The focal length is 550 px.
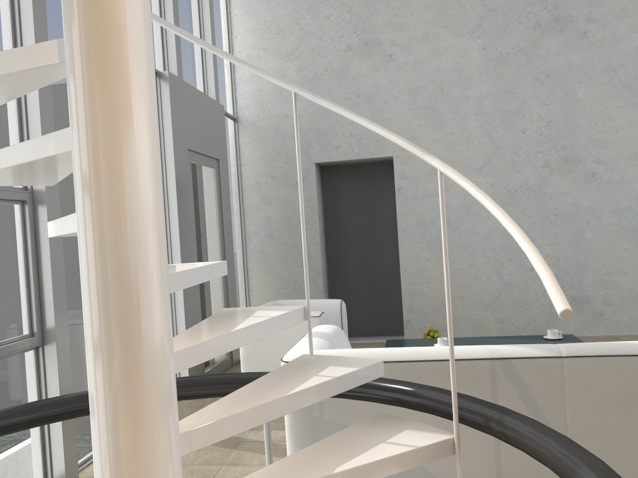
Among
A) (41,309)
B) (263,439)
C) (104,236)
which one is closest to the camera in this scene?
(104,236)

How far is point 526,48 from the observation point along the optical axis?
5958 millimetres

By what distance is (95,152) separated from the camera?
1.23 meters

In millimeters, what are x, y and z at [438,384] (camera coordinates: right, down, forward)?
(545, 664, 2522)

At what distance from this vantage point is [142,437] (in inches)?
48.9

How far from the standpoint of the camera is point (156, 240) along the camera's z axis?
4.22 feet

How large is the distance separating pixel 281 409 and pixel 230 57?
1421mm

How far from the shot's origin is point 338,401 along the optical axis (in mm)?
2604

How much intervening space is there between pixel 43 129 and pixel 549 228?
4.99 metres

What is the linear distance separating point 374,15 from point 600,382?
197 inches

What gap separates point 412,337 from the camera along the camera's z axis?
6.23 m

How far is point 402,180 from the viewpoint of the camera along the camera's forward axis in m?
6.21

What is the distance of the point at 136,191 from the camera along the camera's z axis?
4.10ft

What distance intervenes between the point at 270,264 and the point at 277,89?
204cm

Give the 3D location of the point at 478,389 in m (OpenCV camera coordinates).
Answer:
(0.72, 0.68, 2.49)

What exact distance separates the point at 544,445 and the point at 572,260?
492 centimetres

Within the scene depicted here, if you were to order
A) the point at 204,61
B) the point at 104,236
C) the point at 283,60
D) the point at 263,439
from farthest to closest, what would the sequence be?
the point at 283,60
the point at 204,61
the point at 263,439
the point at 104,236

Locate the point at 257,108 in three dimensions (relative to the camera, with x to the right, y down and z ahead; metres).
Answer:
(-0.72, -1.53, 6.49)

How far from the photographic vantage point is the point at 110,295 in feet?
4.03

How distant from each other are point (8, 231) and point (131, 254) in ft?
6.38

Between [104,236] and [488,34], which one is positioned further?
[488,34]

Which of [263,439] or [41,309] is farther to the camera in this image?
[263,439]

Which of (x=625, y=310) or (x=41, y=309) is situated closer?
(x=41, y=309)
